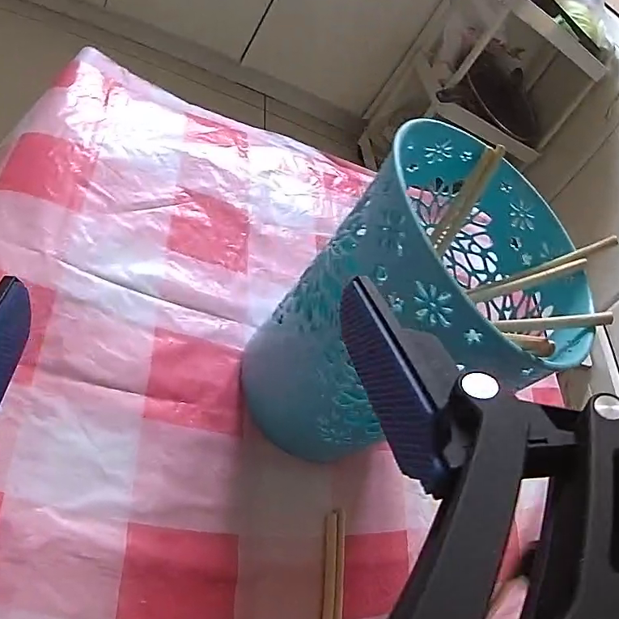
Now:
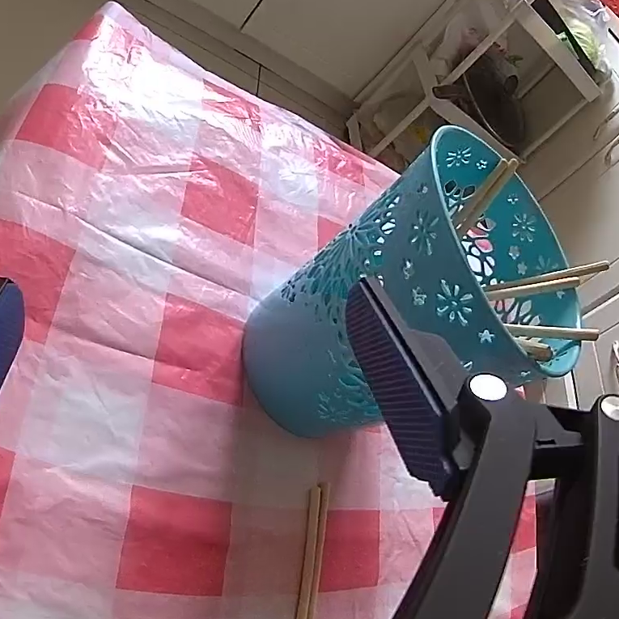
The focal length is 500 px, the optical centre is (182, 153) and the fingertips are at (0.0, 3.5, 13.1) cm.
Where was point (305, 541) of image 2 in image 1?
[323, 570]
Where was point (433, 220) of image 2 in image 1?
[400, 219]
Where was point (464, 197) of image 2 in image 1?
[453, 193]
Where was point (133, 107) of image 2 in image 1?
[111, 147]
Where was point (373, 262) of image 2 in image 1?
[348, 271]
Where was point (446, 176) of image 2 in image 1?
[429, 174]
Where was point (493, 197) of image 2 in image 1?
[483, 188]
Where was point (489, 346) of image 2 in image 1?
[478, 346]
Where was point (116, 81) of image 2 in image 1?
[94, 123]
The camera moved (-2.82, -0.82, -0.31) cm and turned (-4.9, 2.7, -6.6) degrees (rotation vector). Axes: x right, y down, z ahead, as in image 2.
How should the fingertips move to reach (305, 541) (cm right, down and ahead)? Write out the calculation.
In image 1: (323, 570)
Lens distortion: too large to triangulate
Estimated depth ≈ 20.6 cm
Right of the camera ≈ 6.8 cm
Down from the camera ≈ 21.3 cm
Offset = (right, down, depth) - fingertips = (6.8, 21.3, 20.6) - (0.0, 3.5, 13.1) = (6.8, 17.8, 7.5) cm
Would the fingertips close on that exact spot? no
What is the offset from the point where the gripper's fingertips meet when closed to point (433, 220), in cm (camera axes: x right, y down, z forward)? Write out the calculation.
In image 1: (400, 219)
Lens distortion: too large to triangulate
Estimated depth ≈ 16.6 cm
Right of the camera ≈ 9.2 cm
Down from the camera ≈ 2.5 cm
Offset = (right, down, depth) - fingertips = (9.2, 2.5, 16.6) - (0.0, 3.5, 13.1) = (9.2, -1.0, 3.5) cm
Would the fingertips close on that exact spot? no
